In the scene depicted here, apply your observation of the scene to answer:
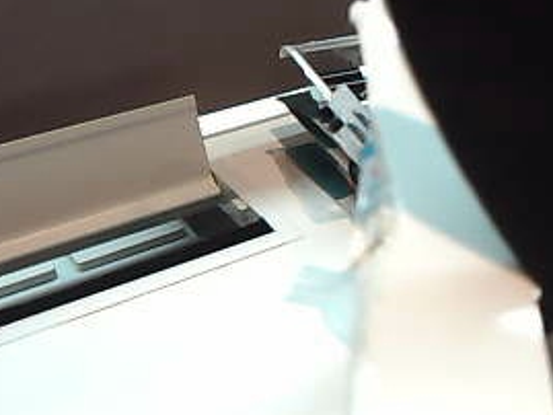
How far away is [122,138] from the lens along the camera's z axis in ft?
1.988

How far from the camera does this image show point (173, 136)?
61.8cm

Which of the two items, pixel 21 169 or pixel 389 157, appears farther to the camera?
pixel 21 169

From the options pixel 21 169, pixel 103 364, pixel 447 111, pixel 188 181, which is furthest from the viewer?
pixel 188 181

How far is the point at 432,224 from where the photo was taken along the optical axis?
0.355 feet

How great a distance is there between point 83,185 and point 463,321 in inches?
20.81

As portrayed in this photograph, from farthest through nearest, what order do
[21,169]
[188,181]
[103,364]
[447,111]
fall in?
[188,181], [21,169], [103,364], [447,111]

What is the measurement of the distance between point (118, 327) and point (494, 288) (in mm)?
424

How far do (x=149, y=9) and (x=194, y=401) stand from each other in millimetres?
274

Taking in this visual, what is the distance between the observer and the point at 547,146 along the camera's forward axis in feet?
0.382

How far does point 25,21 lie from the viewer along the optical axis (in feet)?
1.922

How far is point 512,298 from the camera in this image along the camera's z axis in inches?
3.89

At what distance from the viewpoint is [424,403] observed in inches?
3.37

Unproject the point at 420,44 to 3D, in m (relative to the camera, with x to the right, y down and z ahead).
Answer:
(0.018, -0.020, 0.115)

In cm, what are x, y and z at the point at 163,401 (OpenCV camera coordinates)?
(-5.2, 9.2, 45.3)

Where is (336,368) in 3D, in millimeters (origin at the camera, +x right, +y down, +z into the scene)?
(29, 80, 459)

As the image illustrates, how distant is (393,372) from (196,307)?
1.413 feet

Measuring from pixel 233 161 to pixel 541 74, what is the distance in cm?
54.6

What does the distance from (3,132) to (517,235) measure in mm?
532

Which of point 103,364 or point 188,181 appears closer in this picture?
point 103,364

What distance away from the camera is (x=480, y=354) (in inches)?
3.60

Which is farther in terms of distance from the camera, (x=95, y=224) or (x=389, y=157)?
(x=95, y=224)

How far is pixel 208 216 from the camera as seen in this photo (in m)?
0.596
